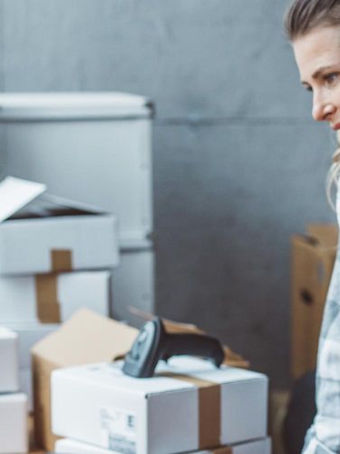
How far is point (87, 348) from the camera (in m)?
2.318
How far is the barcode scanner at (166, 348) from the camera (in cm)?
203.7
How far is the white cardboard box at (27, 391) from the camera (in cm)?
240.8
